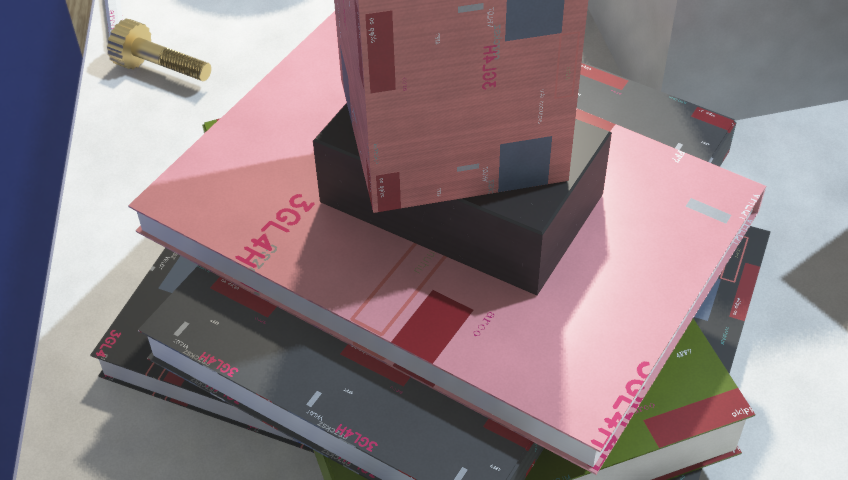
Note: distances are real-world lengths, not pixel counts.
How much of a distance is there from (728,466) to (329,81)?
0.22 metres

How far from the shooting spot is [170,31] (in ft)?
2.11

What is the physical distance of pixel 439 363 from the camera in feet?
1.35

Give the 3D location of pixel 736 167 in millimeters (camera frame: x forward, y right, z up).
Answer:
(574, 147, 34)

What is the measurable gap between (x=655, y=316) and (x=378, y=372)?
9.8 centimetres

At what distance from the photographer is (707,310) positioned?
501 mm

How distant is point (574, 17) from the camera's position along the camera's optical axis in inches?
14.27

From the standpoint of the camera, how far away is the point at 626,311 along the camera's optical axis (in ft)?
1.39

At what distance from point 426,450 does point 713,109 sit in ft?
0.85

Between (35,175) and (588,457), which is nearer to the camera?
(588,457)

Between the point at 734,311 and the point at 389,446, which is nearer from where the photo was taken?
the point at 389,446

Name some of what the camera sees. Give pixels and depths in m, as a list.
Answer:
- book [443, 306]: 0.427 m

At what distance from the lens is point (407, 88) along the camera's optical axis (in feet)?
1.21

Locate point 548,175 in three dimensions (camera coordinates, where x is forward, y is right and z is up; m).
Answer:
(0.413, 0.042, 0.022)

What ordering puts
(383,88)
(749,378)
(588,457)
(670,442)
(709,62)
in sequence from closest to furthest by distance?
(383,88), (588,457), (670,442), (749,378), (709,62)

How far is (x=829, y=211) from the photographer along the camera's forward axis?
1.822 feet

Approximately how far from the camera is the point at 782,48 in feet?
1.85

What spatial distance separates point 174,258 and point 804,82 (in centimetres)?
30.7
